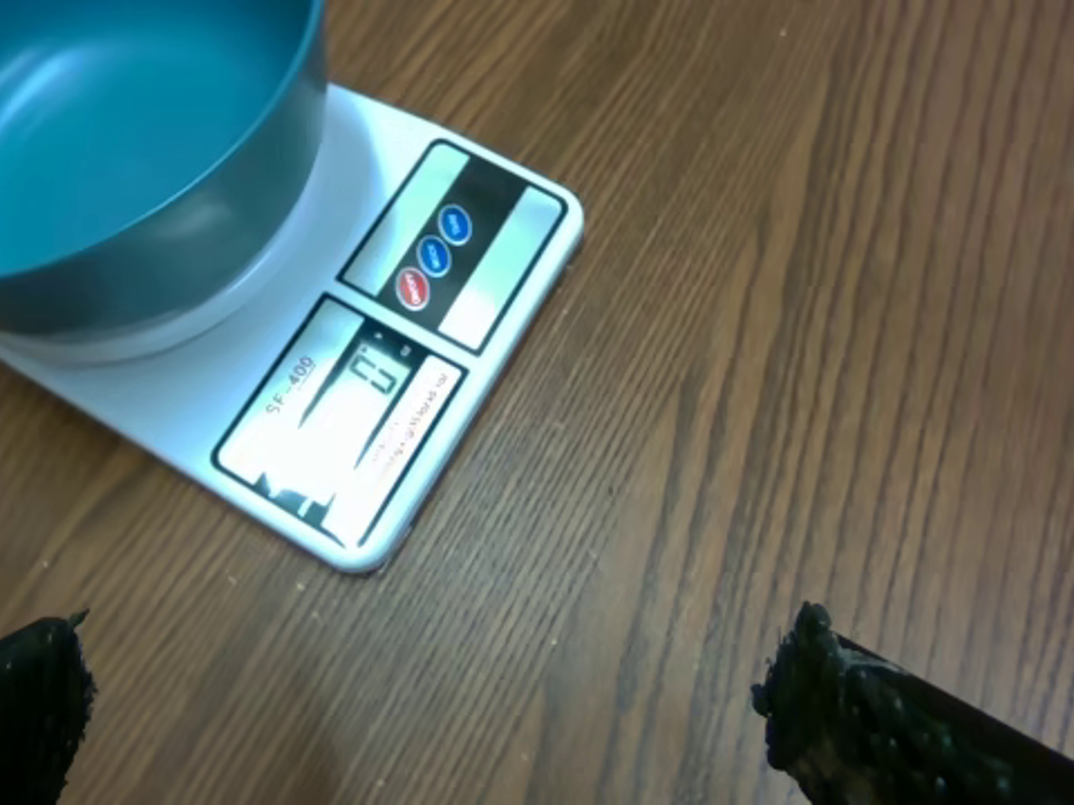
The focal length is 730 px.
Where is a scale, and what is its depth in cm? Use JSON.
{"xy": [303, 390], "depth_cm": 23.3}
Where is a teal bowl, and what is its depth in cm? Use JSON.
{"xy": [25, 164], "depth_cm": 25.7}
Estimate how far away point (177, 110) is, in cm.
25.9
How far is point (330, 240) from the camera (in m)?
0.250
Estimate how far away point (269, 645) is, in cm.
22.4
